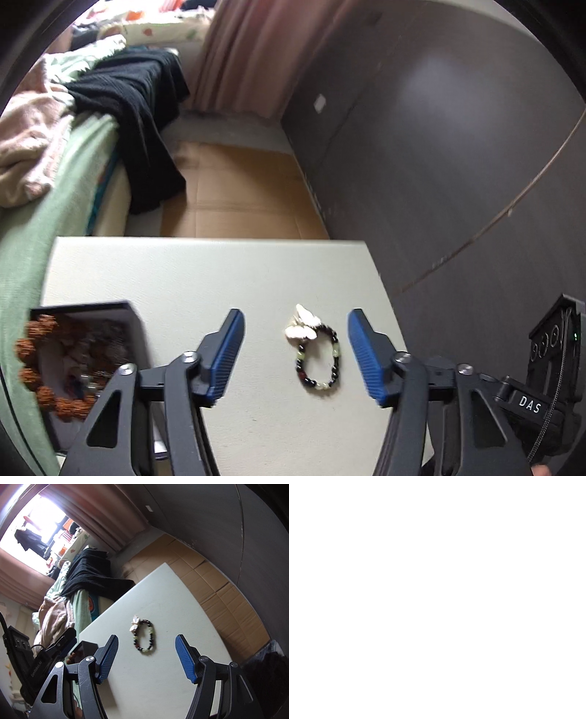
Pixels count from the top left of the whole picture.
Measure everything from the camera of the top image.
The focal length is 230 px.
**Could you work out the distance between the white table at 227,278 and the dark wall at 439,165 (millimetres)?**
630 mm

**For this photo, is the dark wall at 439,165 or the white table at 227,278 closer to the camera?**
The white table

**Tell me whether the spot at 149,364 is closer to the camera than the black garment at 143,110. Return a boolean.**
True

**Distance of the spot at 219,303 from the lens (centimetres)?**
21.2 cm

